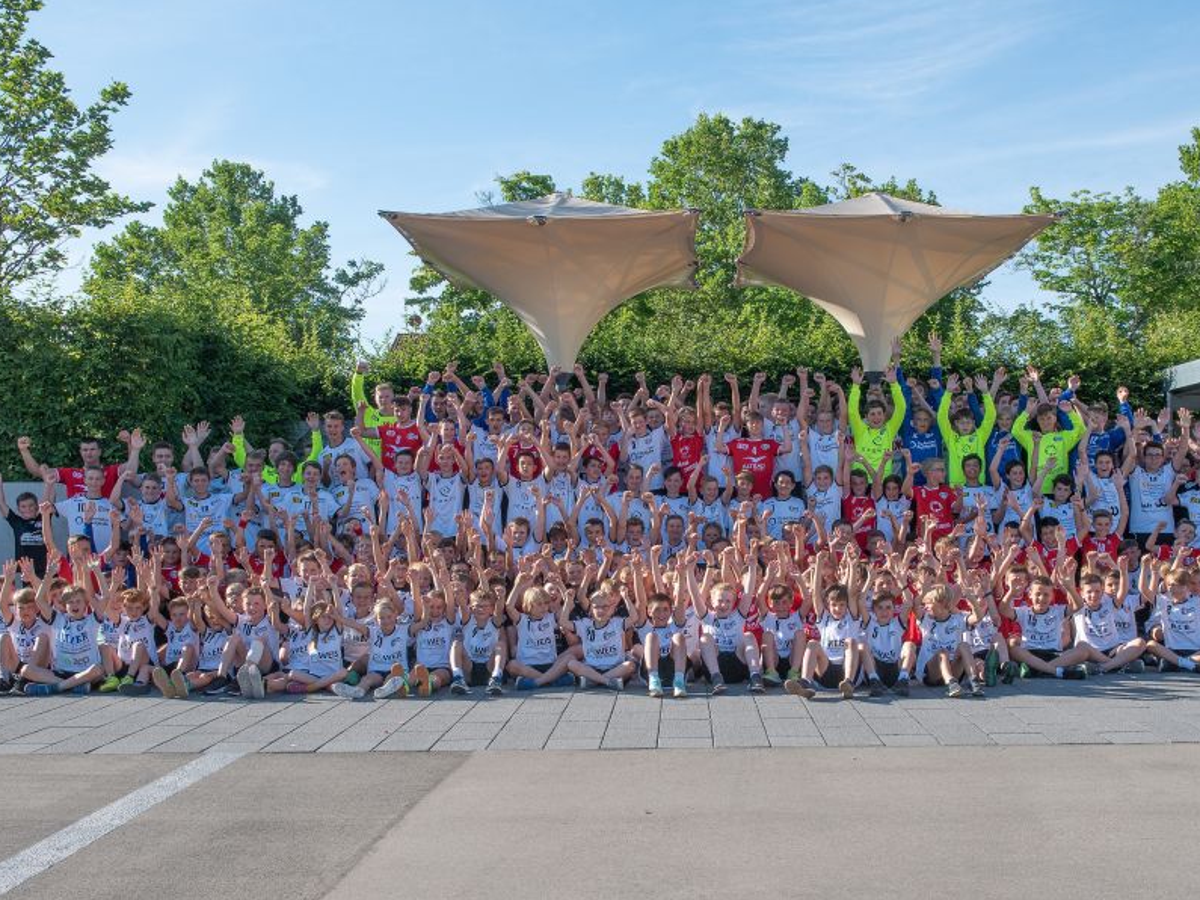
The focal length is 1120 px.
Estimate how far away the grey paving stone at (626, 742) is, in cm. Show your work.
Edge pixels: (602, 744), (657, 742)
Physical size ≈ 35.7 cm
Size in the image = sqrt((657 - 602)^2 + (744 - 742)^2) = 55 px
Depth = focal length * physical size / size in the image = 1120 * 35.7 / 55 = 727.0 cm
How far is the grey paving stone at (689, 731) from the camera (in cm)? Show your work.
Edge pixels: (659, 731), (711, 731)
Physical size ≈ 35.1 cm
Size in the image = 711 - 659 = 52 px
Depth = focal length * physical size / size in the image = 1120 * 35.1 / 52 = 756.0 cm
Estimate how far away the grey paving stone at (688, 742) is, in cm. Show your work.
Edge pixels: (658, 744), (713, 741)
Physical size ≈ 35.1 cm
Size in the image = sqrt((713 - 658)^2 + (744 - 741)^2) = 55 px
Depth = focal length * physical size / size in the image = 1120 * 35.1 / 55 = 714.8 cm
